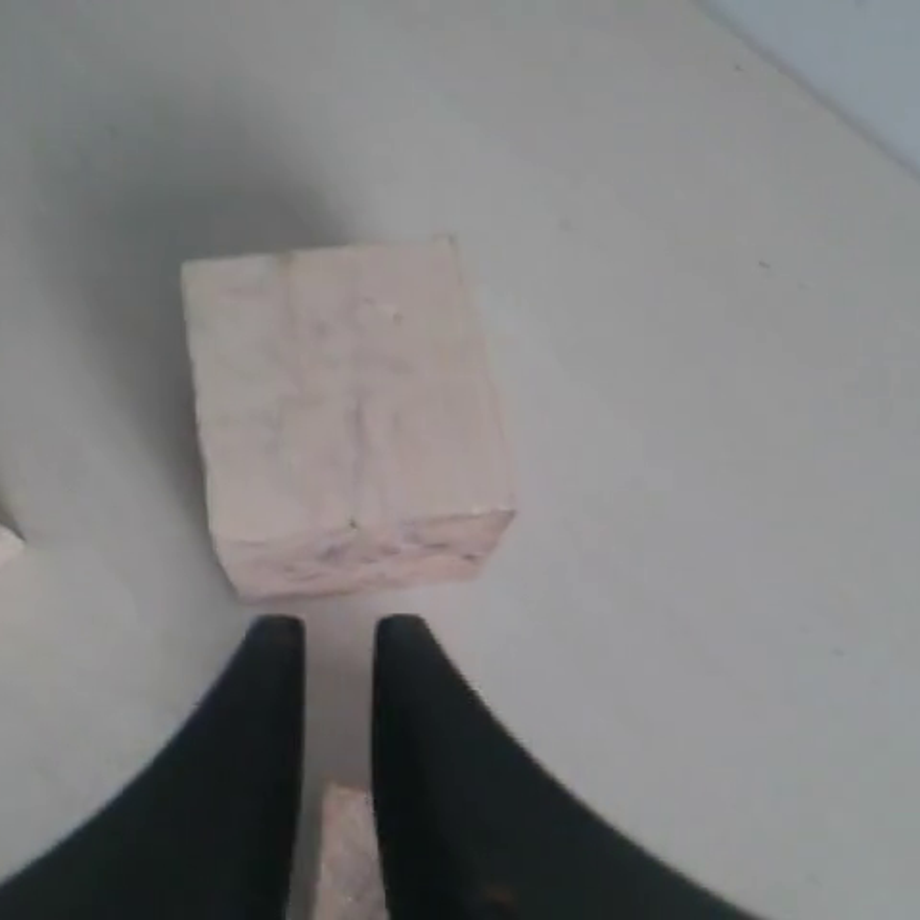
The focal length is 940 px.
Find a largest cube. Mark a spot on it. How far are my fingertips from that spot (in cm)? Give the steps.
Where the fingertips would meet: at (346, 684), depth ≈ 12.0 cm
Largest cube: at (347, 441), depth ≈ 23.0 cm
Ahead = object depth − fingertip depth = 23.0 − 12.0 = 11.0 cm
Right of the fingertips ≈ 0.2 cm
Down from the fingertips ≈ -2.8 cm
Straight-line distance = √(ahead² + right² + down²) = √(11.0² + 0.2² + (-2.8)²) = 11.4 cm
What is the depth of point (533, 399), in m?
0.320
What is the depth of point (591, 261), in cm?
34.0
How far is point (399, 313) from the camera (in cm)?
24.2
